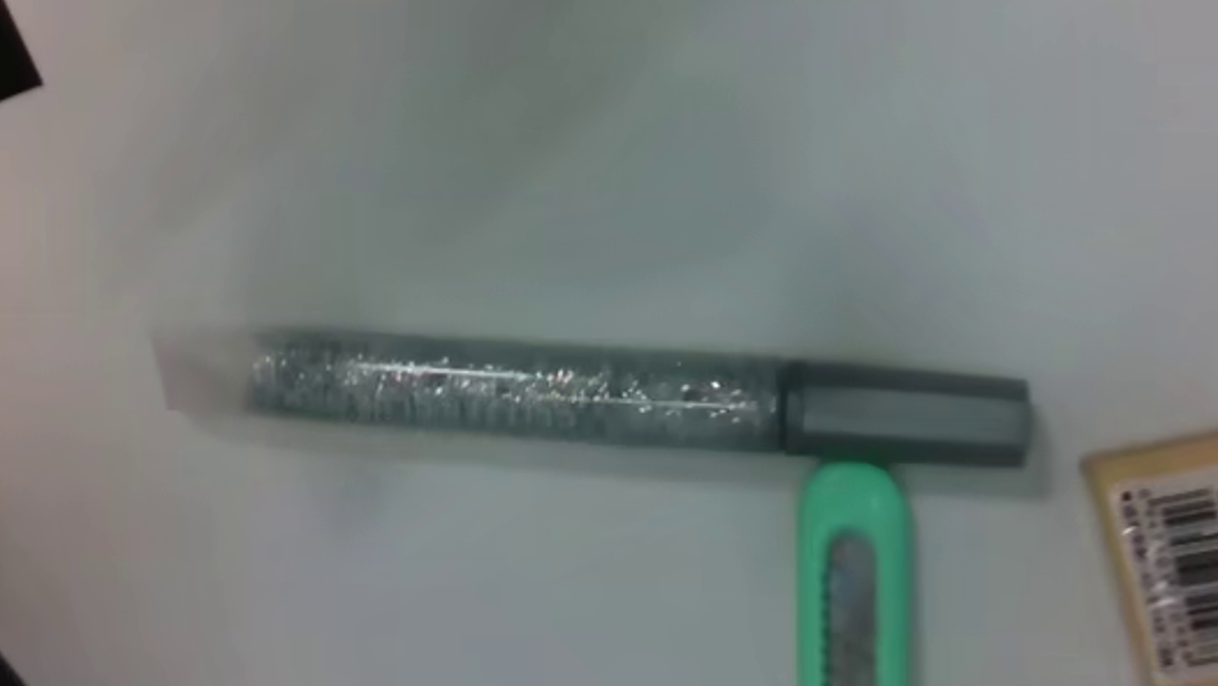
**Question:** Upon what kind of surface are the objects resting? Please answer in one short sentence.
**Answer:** The objects are resting on a plain, pale grey or white surface.

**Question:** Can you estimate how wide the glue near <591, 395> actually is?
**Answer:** approximately 14 millimetres

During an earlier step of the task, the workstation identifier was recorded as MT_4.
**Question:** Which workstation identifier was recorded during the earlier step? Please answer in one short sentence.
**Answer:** The recorded workstation identifier was MT_4.

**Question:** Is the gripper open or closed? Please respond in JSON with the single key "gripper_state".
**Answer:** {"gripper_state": "open"}

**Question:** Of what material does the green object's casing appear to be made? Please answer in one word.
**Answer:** Plastic

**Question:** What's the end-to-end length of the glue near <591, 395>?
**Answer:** approximately 135 millimetres

